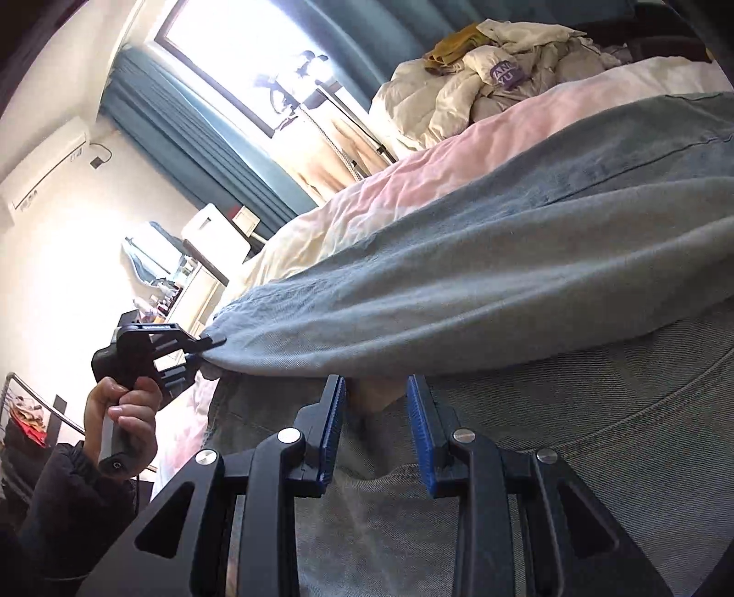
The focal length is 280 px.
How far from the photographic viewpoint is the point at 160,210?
4.718 feet

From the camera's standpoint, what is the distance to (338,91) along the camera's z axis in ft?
3.606

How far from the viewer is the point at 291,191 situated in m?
1.547

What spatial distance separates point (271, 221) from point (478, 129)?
5.503ft

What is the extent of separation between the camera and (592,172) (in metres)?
0.165

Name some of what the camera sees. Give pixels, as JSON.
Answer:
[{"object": "jeans", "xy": [528, 285]}]

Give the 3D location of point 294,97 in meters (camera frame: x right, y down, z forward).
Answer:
(-0.321, -0.855, 0.873)

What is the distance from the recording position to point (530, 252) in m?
0.154

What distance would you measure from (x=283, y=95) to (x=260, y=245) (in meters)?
1.008

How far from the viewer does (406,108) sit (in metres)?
0.771

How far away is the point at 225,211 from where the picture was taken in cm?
170.9

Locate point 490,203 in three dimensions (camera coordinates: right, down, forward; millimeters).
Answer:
(112, -101, 242)

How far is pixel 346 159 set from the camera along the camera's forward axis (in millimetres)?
1187

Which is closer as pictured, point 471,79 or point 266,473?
point 266,473

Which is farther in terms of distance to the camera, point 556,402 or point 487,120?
point 487,120

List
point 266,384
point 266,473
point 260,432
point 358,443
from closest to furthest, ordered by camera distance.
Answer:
point 266,473 < point 358,443 < point 260,432 < point 266,384

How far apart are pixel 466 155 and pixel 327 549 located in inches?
17.35

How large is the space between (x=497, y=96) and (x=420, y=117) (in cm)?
26.8
